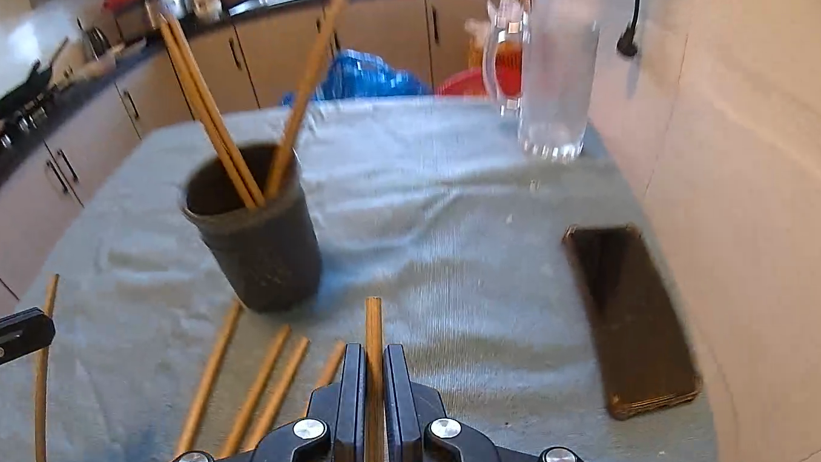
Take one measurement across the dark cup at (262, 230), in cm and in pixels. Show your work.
Physical size ≈ 7.1 cm
Opposite edges: (205, 244), (310, 219)
Size in pixels = √((310 − 205)² + (244 − 219)²) = 108 px
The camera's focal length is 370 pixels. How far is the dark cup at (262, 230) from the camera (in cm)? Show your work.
Distance from the camera = focal length × physical size / size in pixels = 370 × 7.1 / 108 = 24.3 cm
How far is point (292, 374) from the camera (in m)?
0.235
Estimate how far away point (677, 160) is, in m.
0.358
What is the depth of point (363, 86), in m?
0.763
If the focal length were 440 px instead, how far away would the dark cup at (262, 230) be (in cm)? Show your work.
Distance from the camera = focal length × physical size / size in pixels = 440 × 7.1 / 108 = 28.9 cm
